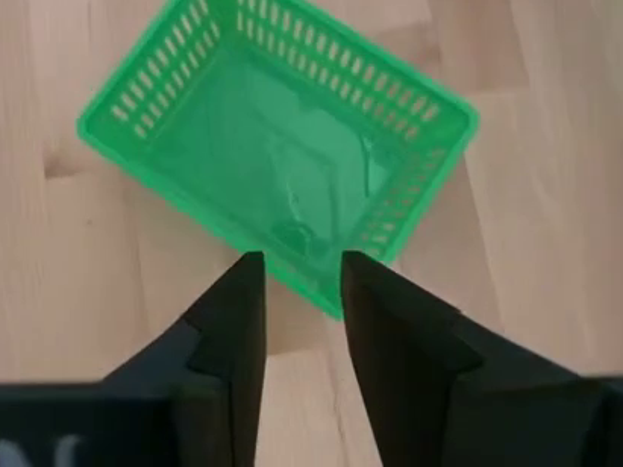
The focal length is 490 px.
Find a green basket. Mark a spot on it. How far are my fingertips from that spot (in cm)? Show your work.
Where the fingertips would meet: at (309, 279), depth ≈ 10.9 cm
Green basket: at (287, 132), depth ≈ 27.9 cm
Forward = object depth - fingertip depth = 27.9 - 10.9 = 17.0 cm
Right of the fingertips ≈ 0.4 cm
Down from the fingertips ≈ -5.4 cm
Straight-line distance = sqrt(forward^2 + right^2 + down^2) = sqrt(17.0^2 + 0.4^2 + (-5.4)^2) = 17.8 cm
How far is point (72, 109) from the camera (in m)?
0.28
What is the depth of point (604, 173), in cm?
27.4
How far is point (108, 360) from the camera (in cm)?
26.9
